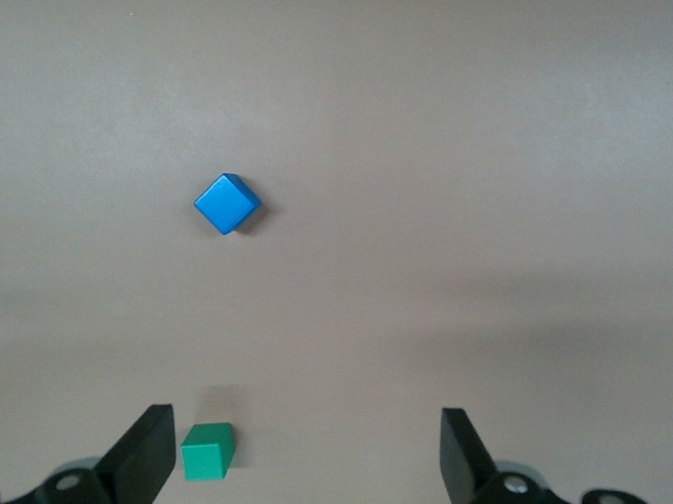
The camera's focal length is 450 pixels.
- Quick check: how far is the spot at pixel column 73, row 454 from the spot at pixel column 537, row 370? In inches, please. Just the number.
= 24.7
- Quick check: how far is the spot at pixel column 641, row 223 from the spot at pixel column 1, row 252? In inches, please. Just the number.
= 31.1
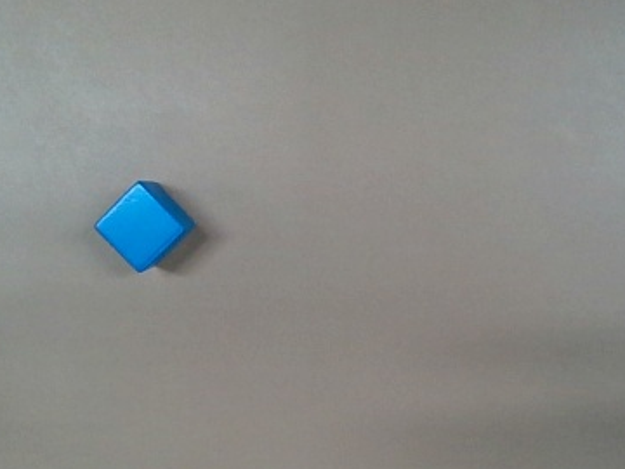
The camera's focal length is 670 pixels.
- Quick check: how far is the spot at pixel column 54, row 372 from the spot at pixel column 4, row 237? In inches, please. Just the number.
= 4.7
- Quick check: how far is the spot at pixel column 37, row 75 from the spot at pixel column 177, row 51? In inches, please. Just the number.
= 4.5
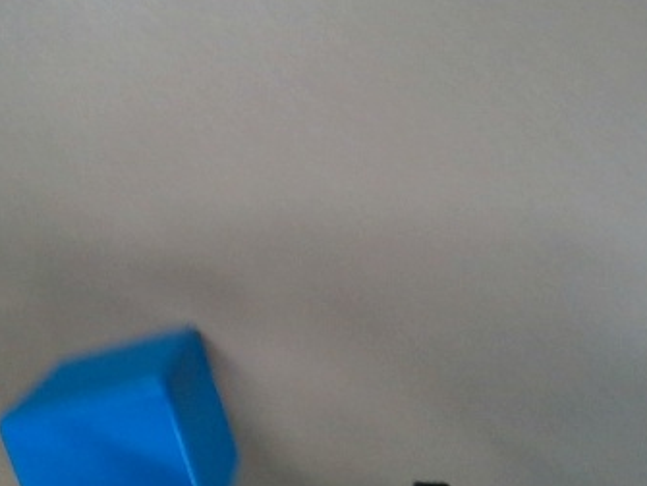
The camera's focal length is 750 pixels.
- Quick check: how far is the spot at pixel column 267, row 141 from the spot at pixel column 329, row 251? In inches, please. Just the number.
= 1.5
- Quick check: how far is the spot at pixel column 97, row 53 from the spot at pixel column 84, row 66? In inches, please. Just the number.
= 0.2
